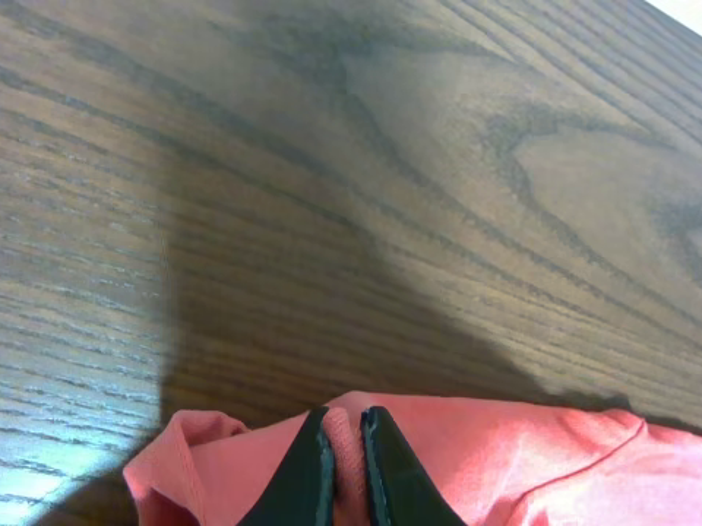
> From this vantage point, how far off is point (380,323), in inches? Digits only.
7.6
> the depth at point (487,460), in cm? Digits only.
19.5
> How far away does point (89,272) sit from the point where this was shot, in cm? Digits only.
16.0
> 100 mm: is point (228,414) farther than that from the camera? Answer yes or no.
Yes.
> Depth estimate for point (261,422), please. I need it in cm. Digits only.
17.7
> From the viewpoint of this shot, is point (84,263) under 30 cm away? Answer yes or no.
Yes.
